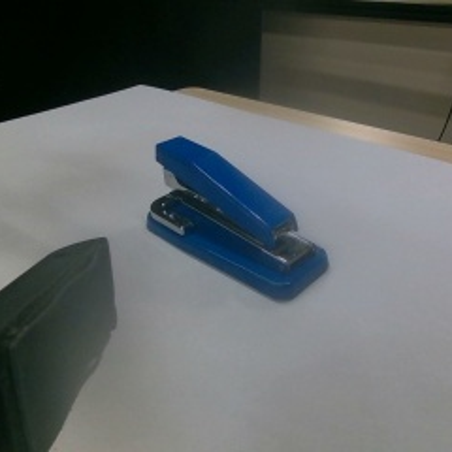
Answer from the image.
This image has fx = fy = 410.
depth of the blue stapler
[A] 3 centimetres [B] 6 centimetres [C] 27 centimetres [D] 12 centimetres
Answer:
[C] 27 centimetres
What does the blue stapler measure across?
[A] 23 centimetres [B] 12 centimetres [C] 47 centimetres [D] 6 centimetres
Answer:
[D] 6 centimetres
